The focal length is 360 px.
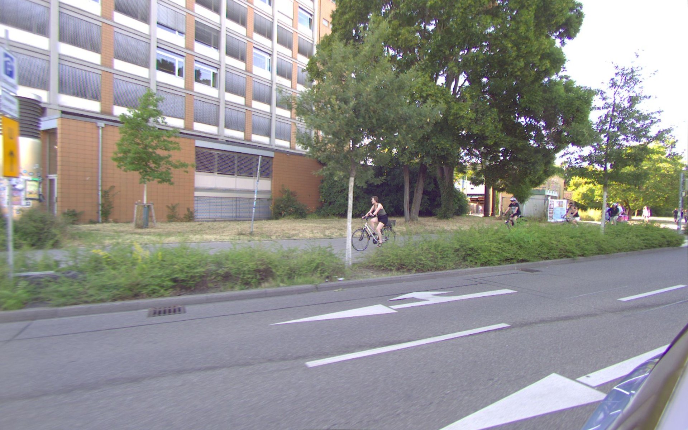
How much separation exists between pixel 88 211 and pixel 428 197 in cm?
2350

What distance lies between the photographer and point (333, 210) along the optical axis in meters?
28.1

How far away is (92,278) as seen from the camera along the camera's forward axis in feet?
19.3

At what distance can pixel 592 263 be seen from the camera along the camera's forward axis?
1042 cm

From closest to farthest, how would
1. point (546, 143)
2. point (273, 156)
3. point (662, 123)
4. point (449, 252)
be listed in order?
point (449, 252) → point (662, 123) → point (546, 143) → point (273, 156)

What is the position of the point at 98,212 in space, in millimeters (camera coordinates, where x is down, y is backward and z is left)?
(88, -17459, 11839)

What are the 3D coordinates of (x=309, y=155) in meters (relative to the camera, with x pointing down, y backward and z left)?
(-1.30, -8.69, 0.72)

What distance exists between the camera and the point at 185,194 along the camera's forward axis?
20655mm

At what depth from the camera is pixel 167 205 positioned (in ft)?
65.3

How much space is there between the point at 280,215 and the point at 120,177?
9847mm

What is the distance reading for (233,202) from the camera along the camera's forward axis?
2316cm

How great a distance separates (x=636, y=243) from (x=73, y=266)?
1719cm

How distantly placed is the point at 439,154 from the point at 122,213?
55.7 feet

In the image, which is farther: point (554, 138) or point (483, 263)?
point (554, 138)

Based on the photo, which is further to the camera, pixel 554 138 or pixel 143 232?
pixel 554 138

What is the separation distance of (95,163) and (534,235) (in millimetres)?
19081

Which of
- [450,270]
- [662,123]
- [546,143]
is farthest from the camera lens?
[546,143]

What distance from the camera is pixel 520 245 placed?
10.3m

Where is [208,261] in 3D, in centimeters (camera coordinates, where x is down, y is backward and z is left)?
(92, -672, 248)

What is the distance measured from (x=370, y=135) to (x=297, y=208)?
1742cm

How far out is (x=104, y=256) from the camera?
21.2 feet

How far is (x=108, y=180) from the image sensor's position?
17.8 meters

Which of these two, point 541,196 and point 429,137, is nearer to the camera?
point 429,137
